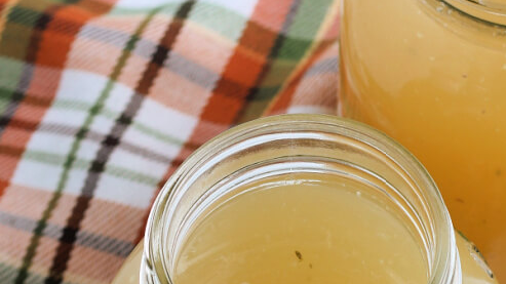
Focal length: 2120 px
Checking: how far is the threaded jar neck seen at (298,165) from my camera right now? about 55.0 centimeters
